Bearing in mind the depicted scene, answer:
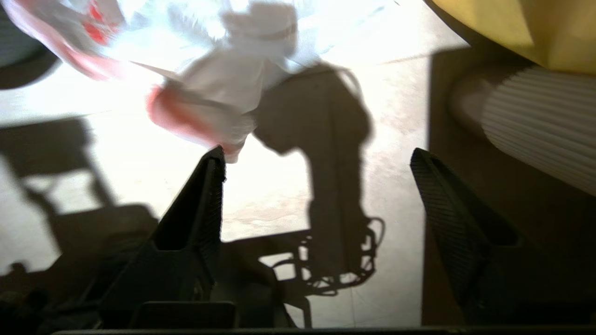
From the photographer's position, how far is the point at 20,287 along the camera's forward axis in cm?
57.7

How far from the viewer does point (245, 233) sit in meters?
0.599

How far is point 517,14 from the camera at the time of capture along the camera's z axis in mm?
366

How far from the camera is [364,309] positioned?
28.99 inches

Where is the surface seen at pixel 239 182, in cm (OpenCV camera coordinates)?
(-10.9, 2.4, 55.0)

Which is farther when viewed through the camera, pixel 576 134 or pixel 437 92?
pixel 437 92

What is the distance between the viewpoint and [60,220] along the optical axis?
536 millimetres

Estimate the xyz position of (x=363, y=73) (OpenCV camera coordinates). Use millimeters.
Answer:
(110, -160, 500)

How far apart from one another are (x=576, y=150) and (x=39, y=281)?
883mm

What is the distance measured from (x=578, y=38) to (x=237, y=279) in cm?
65.3

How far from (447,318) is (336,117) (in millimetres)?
646

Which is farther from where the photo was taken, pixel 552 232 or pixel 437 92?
pixel 552 232

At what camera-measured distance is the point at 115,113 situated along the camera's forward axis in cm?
47.7

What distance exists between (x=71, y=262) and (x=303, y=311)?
1.626 ft

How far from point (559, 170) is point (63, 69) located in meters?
0.689

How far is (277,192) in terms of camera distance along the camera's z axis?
0.570 m

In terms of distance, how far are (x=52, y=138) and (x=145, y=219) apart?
19.8 cm

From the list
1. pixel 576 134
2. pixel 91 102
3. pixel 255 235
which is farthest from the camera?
pixel 255 235

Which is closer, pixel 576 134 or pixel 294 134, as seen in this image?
pixel 576 134

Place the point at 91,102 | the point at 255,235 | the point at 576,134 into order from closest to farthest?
the point at 576,134 < the point at 91,102 < the point at 255,235

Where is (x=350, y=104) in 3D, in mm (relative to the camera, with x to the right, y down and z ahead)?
(90, -112, 518)

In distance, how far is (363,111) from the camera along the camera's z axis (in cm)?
52.7

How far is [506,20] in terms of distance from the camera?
15.03 inches
